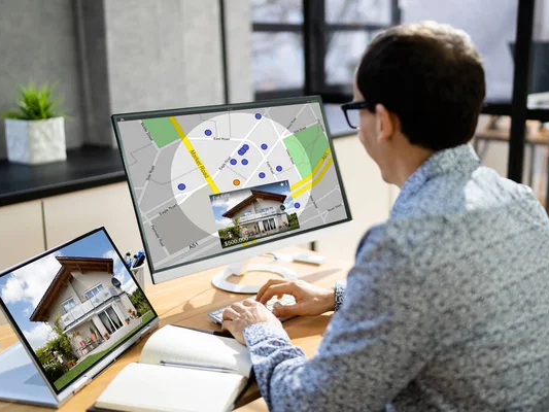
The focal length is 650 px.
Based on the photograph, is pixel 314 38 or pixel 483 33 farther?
pixel 314 38

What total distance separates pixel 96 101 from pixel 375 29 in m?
1.39

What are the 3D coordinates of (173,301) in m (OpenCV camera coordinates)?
(-0.25, 0.24, 1.61)

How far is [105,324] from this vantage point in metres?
1.29

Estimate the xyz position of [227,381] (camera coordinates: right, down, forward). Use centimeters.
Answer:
(-8, 31, 115)

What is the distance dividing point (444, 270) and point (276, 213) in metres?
0.80

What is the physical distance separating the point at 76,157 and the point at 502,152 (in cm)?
172

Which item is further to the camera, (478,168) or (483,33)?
(483,33)

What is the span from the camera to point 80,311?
4.06 ft

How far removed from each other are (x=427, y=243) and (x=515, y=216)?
0.62ft

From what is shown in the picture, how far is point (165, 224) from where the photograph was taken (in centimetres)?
146

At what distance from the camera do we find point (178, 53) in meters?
2.88

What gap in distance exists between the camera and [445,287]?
34.6 inches

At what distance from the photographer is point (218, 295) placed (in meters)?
1.65

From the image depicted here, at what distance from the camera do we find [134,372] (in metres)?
1.17

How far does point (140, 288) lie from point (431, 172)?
719mm

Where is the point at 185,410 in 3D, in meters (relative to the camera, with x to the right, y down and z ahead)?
(-0.14, 0.33, 1.06)

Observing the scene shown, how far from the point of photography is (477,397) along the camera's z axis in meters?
0.92

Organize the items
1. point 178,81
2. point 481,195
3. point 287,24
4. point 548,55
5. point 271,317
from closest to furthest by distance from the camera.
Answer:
point 481,195
point 271,317
point 548,55
point 178,81
point 287,24

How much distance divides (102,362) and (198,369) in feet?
0.62

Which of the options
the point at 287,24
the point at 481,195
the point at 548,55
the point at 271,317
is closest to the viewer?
the point at 481,195

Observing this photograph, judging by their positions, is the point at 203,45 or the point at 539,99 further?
the point at 203,45

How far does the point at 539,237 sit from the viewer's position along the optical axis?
101cm
